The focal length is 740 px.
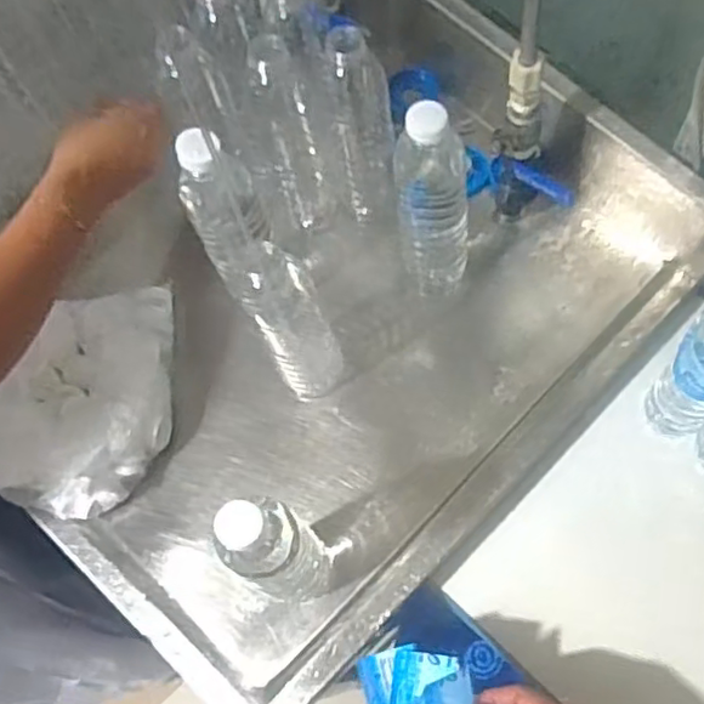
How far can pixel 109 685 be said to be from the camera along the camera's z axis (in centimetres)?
109.2

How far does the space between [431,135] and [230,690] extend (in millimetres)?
484

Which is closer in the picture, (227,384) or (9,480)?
(9,480)

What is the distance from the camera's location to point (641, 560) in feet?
2.310

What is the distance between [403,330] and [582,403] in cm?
19.1

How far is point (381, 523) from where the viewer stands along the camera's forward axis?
2.199 feet

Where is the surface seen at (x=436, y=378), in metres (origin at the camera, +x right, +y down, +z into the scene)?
(0.084, 0.028, 0.724)

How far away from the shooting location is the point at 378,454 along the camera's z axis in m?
0.700

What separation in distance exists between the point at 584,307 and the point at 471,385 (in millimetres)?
139

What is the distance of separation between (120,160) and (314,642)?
450mm

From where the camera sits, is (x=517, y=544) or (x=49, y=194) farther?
(x=517, y=544)

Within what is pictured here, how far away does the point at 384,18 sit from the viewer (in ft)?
2.813

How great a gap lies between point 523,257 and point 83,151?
1.349 feet

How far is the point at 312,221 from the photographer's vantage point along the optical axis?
2.683 ft

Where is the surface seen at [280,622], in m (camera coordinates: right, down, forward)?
(-0.063, 0.242, 0.640)

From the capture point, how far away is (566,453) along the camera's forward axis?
0.737 meters

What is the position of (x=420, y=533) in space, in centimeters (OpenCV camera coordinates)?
(6.4, 16.7, 65.8)

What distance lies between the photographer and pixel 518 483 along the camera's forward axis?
2.248ft

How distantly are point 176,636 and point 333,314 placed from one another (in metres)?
0.336

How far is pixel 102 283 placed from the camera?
2.631ft
